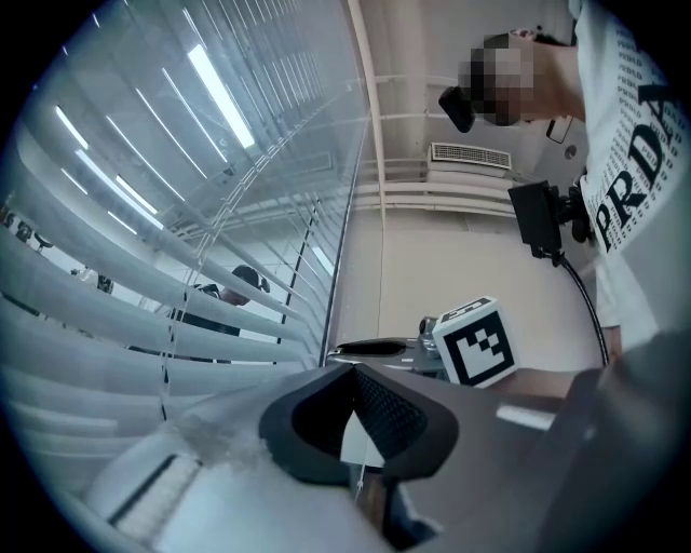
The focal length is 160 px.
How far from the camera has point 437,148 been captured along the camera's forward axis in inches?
46.38

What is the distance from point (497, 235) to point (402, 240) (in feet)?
4.076

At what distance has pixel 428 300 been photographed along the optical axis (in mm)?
1411

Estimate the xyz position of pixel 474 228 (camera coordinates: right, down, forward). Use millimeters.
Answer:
(1528, -589, 1648)

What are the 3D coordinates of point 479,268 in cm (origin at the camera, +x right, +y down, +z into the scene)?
(138.0, -8.9, 144.2)

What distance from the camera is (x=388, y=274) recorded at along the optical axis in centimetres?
157.5

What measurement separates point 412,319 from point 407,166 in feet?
5.446

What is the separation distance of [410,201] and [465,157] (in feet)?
2.370

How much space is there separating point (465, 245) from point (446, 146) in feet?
3.445

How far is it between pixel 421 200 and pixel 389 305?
1089mm

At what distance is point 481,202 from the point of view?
1.364 metres

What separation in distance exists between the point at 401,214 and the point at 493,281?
130.0 centimetres

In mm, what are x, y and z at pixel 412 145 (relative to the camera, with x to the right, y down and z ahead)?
(709, -1452, 1438)

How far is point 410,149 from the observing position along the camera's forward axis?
58.44 inches

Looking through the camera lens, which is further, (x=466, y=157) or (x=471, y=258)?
(x=471, y=258)

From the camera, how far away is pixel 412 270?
1554 millimetres

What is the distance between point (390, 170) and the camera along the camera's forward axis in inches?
64.29

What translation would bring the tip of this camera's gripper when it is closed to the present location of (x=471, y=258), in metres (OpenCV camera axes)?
(1.306, -0.248, 1.391)

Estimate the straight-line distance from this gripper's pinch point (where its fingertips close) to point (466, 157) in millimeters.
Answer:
1950

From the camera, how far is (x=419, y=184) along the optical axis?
4.489 ft

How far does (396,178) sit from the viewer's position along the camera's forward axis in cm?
171.8

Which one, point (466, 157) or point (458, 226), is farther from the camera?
point (458, 226)
